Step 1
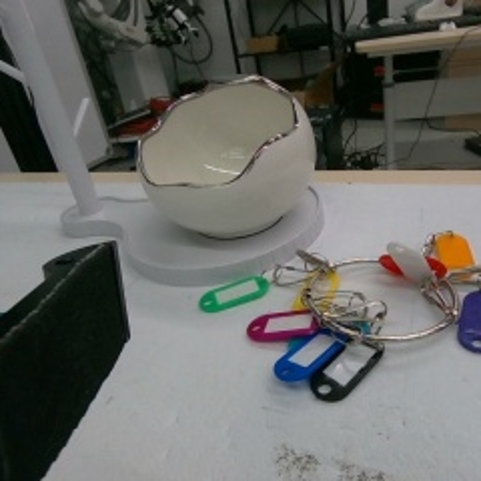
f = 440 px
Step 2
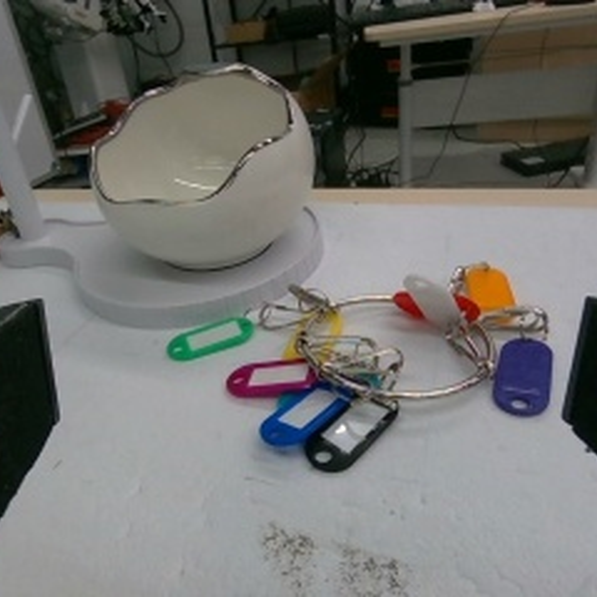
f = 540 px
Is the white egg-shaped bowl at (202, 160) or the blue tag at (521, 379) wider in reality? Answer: the white egg-shaped bowl
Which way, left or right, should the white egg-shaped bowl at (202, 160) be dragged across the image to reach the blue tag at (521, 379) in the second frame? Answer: right
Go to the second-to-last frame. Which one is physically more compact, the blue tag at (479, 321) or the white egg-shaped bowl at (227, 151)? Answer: the blue tag
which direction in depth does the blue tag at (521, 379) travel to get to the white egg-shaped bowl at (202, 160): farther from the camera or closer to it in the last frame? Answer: farther
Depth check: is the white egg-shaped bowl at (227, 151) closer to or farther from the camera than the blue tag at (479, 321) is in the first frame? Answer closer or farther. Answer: farther
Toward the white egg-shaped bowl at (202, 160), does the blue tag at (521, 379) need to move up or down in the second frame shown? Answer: up
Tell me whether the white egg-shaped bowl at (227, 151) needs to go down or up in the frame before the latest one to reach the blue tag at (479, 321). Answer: down
